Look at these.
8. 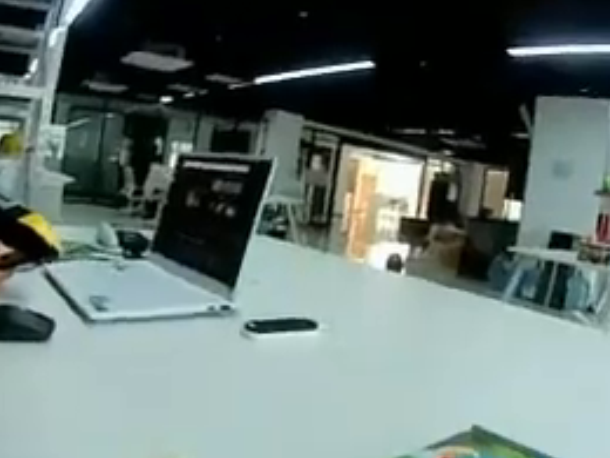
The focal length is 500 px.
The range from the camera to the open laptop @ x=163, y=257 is 99 centimeters.
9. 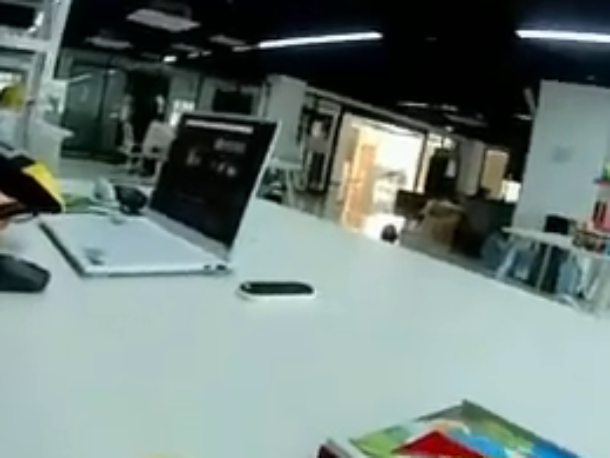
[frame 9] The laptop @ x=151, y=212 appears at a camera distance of 102 centimeters.
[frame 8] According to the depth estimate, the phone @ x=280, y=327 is 72 centimeters from the camera.
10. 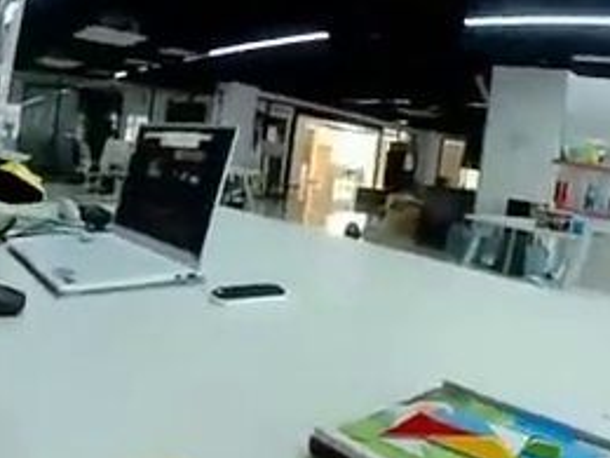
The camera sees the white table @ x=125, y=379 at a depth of 43 centimeters.
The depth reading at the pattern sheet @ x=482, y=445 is 34 centimeters.
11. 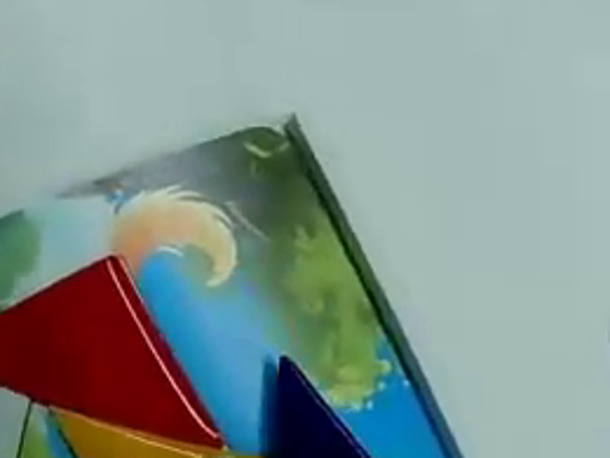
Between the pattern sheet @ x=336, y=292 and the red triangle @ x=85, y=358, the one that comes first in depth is the red triangle.
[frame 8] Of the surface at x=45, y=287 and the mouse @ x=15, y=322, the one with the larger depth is the surface at x=45, y=287.
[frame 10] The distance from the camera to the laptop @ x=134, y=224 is 95 centimeters.
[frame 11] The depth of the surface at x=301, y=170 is 16 centimeters.
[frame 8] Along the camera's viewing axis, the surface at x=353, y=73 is 522 centimeters out.
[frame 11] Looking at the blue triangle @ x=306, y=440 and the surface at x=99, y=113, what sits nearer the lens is the blue triangle @ x=306, y=440.
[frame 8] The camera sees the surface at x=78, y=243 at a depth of 120 centimeters.
